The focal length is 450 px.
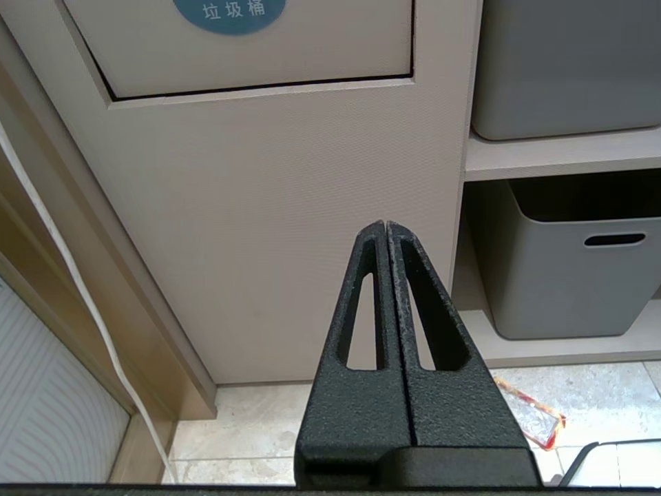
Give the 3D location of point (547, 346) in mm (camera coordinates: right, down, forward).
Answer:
(378, 172, 760)

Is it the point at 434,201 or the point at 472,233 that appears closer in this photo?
the point at 434,201

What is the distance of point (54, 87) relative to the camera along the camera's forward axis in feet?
1.378

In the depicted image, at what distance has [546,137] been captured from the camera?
1.723 feet

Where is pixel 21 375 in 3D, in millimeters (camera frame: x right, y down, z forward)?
(-331, 137, 484)

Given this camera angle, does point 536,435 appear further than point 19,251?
Yes

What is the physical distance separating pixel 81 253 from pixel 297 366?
0.383m

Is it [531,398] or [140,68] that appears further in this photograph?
[531,398]

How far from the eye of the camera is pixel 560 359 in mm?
753

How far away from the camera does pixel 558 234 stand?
0.582m

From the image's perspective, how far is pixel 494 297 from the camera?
0.763 metres

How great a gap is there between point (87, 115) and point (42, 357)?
281 millimetres

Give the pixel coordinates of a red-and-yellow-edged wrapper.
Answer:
[528,417]

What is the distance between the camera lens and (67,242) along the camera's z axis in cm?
49.6

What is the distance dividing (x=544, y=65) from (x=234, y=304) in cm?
48.6

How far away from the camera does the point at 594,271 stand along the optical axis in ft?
2.074

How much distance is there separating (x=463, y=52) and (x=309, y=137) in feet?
0.539

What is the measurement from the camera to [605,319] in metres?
0.717
